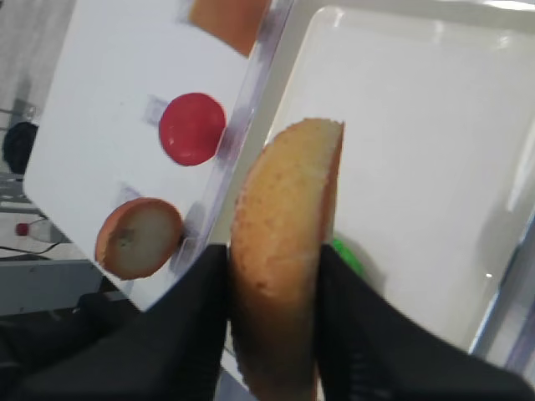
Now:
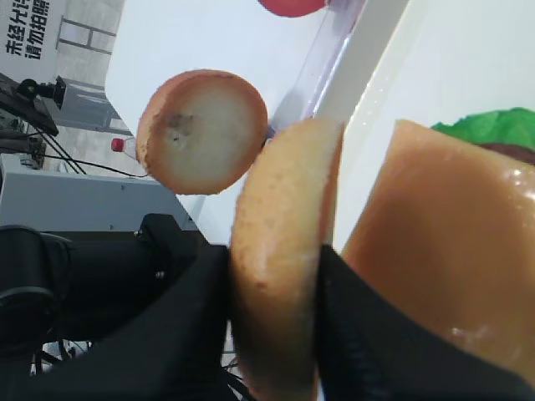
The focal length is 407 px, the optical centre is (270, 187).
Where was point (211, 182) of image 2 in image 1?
[146, 268]
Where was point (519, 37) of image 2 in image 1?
hidden
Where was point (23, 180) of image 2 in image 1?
out of view
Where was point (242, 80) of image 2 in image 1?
[164, 202]
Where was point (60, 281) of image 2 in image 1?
[24, 357]
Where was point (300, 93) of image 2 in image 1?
[202, 207]
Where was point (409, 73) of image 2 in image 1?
hidden
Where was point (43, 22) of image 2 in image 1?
out of view
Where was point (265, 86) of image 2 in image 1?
[177, 198]
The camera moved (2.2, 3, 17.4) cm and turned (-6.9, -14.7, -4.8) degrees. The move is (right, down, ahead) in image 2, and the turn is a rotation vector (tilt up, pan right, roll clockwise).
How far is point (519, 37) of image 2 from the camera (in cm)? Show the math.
Match in image 1: hidden, so can't triangulate
Depth by eye ≈ 19.4 cm
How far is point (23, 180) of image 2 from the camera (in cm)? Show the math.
Match in image 1: out of view, so can't triangulate
Depth by eye ≈ 74.6 cm
